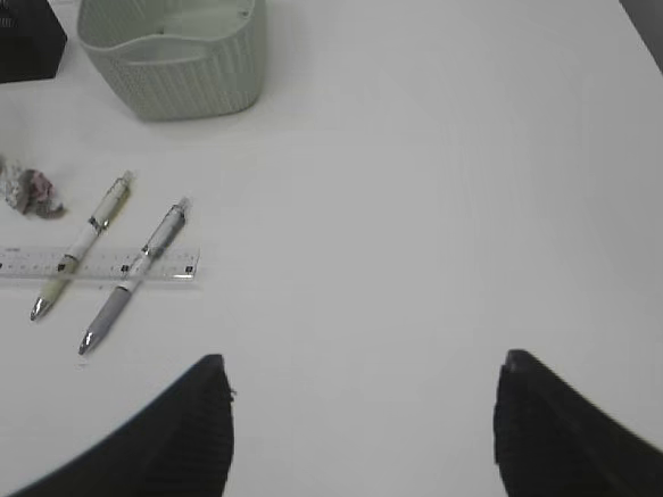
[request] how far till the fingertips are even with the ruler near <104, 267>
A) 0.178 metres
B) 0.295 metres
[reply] B)
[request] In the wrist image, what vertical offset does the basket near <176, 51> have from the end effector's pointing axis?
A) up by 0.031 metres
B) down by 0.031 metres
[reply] A)
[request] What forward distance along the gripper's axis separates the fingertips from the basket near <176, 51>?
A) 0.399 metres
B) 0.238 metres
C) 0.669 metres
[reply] A)
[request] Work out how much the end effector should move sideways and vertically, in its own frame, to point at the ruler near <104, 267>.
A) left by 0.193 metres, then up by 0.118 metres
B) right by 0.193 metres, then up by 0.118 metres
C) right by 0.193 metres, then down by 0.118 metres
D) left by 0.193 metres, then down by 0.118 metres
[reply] D)
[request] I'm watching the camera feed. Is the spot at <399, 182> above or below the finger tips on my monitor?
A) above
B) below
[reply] A)
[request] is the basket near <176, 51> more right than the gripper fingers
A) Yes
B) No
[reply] B)
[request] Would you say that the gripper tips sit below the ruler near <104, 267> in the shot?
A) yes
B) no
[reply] A)
